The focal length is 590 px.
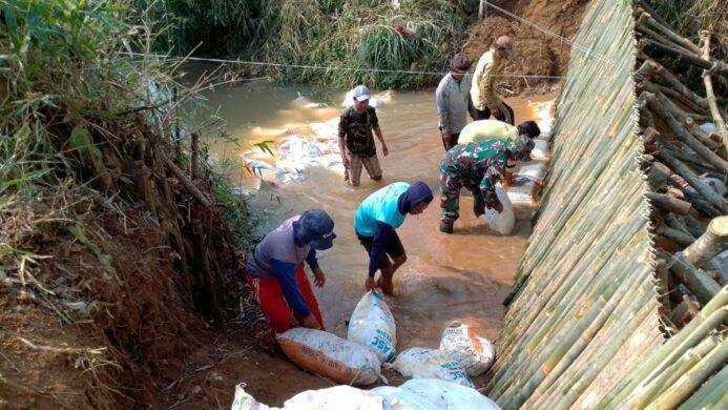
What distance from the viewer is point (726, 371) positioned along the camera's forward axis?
1.63m

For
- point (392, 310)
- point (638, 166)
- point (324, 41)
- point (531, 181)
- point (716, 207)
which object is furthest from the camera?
point (324, 41)

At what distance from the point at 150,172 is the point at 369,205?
167 centimetres

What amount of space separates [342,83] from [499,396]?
25.1 ft

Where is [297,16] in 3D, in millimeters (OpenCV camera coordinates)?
(-1218, -3471, 10844)

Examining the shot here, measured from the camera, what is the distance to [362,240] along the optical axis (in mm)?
4820

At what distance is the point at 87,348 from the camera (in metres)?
2.68

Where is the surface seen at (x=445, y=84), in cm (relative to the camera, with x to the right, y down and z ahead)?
(84, -124, 606)

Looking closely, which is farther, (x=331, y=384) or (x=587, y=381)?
(x=331, y=384)

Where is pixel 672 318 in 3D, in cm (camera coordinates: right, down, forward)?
(112, 41, 214)

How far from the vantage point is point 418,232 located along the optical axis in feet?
19.3

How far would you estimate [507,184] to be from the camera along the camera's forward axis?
623 cm

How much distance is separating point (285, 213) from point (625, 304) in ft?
14.9

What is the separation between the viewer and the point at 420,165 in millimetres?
7277

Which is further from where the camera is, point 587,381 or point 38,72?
point 38,72

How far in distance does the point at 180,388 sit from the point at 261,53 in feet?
29.6

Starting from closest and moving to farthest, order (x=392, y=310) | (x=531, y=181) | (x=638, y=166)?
(x=638, y=166)
(x=392, y=310)
(x=531, y=181)

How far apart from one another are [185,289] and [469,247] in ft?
8.92

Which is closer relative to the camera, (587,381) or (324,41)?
(587,381)

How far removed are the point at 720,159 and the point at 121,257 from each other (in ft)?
12.7

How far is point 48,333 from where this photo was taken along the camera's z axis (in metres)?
2.63

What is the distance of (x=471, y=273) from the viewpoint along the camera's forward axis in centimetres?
521

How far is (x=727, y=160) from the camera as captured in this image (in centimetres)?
441
